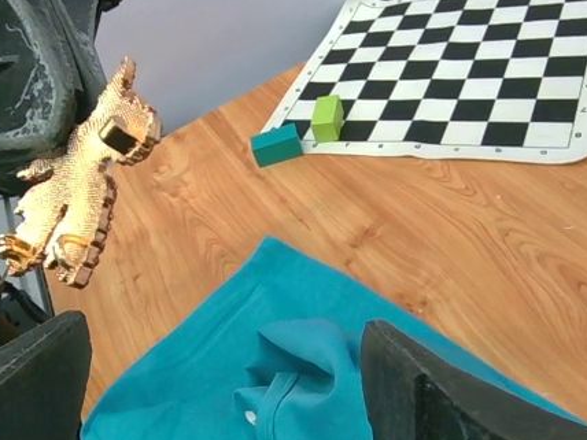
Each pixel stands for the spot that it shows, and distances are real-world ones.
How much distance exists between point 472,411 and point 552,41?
2.175ft

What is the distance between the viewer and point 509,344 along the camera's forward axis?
16.31 inches

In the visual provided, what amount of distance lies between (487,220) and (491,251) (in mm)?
35

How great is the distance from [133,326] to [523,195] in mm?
356

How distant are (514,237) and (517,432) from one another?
43.3 centimetres

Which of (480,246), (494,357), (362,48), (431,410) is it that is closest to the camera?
(431,410)

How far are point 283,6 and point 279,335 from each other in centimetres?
55.5

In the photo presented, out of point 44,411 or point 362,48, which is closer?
point 44,411

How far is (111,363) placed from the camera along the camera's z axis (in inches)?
19.36

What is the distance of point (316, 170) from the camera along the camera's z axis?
0.612 meters

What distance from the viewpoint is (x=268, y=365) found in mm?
376

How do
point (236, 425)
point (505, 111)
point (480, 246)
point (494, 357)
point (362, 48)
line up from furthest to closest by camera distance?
point (362, 48)
point (505, 111)
point (480, 246)
point (494, 357)
point (236, 425)

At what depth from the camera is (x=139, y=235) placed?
2.005 ft

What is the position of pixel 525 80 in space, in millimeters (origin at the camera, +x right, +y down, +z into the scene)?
(234, -141, 625)

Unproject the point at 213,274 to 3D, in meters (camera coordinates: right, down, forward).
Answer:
(-0.075, 0.051, 0.541)

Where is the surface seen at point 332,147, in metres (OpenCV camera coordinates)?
(0.040, -0.075, 0.630)

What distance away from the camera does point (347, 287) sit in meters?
0.480

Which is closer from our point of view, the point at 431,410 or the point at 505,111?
the point at 431,410

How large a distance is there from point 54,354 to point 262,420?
0.695 ft

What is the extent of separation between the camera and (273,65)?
0.829 metres

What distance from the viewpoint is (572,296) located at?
430 millimetres

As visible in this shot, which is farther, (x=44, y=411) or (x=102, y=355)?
(x=102, y=355)

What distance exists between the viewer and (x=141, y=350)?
0.495 meters
